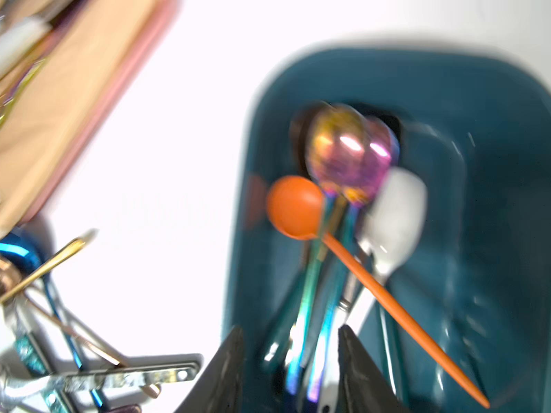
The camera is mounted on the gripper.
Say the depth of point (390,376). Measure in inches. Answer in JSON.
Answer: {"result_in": 6.4}
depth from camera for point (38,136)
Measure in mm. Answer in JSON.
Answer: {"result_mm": 218}
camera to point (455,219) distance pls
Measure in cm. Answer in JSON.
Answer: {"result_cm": 16.2}
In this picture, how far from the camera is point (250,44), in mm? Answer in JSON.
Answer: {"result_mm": 199}
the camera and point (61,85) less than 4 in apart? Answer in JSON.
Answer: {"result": false}
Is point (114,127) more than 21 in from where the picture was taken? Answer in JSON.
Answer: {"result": false}
